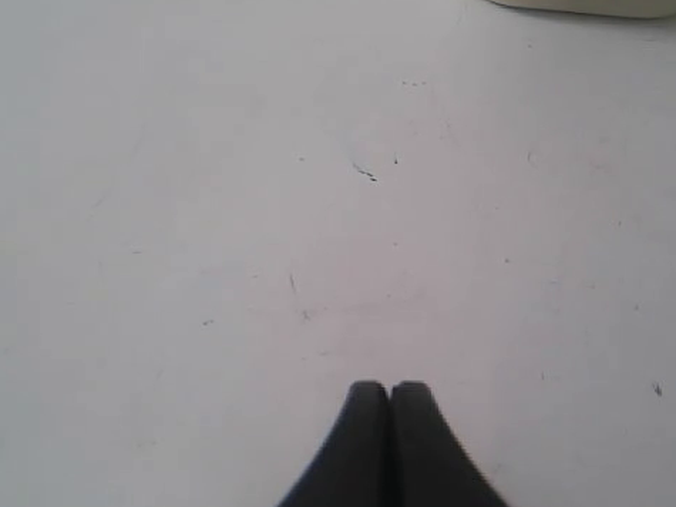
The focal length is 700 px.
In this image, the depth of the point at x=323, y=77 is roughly 14 inches.
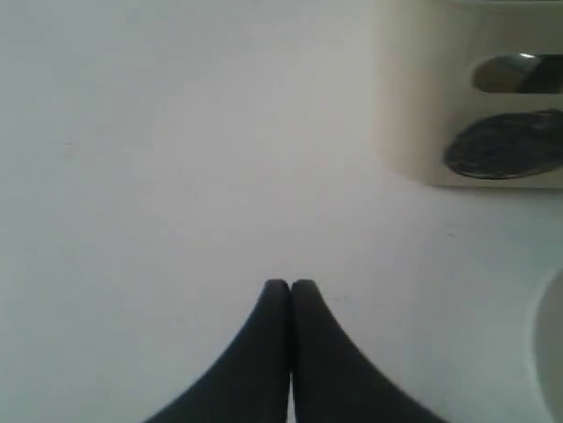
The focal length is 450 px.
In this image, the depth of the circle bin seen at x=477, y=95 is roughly 8 inches.
